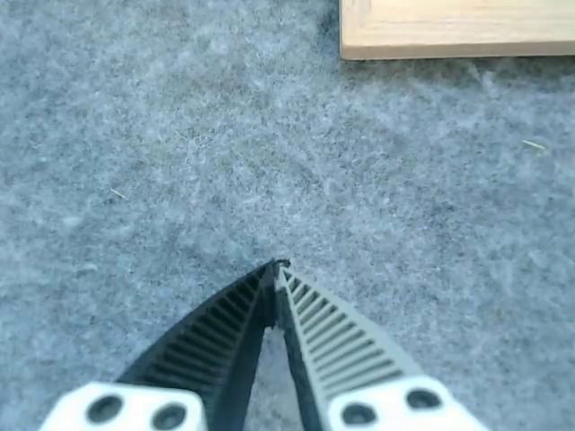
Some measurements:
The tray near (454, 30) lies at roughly 128 millimetres from the camera.
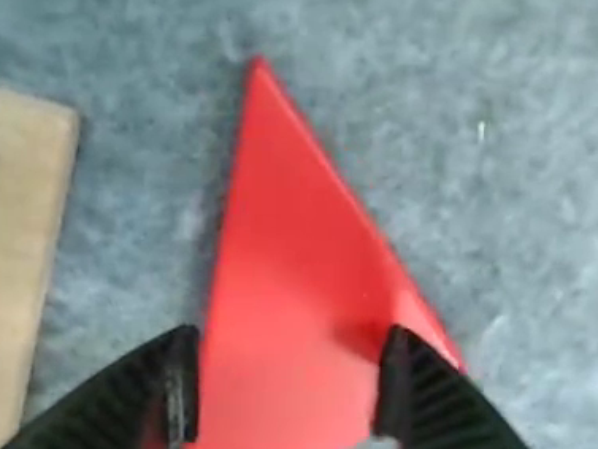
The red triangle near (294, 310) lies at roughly 127 millimetres from the camera.
